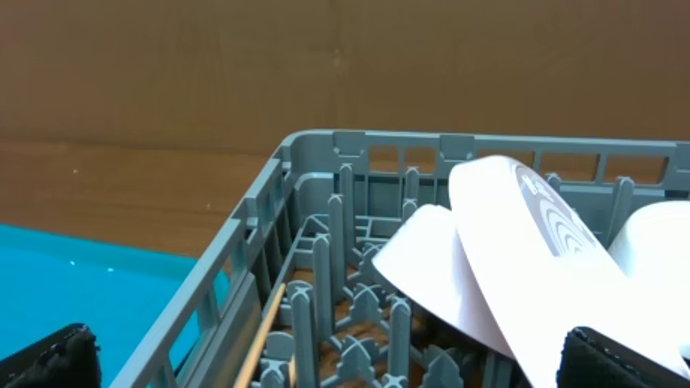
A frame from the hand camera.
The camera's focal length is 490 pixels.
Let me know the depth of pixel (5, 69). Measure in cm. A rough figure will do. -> 70cm, roughly.
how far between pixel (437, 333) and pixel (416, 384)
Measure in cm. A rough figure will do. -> Estimated: 4cm.
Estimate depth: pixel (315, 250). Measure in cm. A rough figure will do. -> That's 30cm.
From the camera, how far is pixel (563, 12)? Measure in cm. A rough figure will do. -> Somewhere near 51cm.
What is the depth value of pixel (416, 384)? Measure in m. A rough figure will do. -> It's about 0.31m away.
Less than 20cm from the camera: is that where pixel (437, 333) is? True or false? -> False
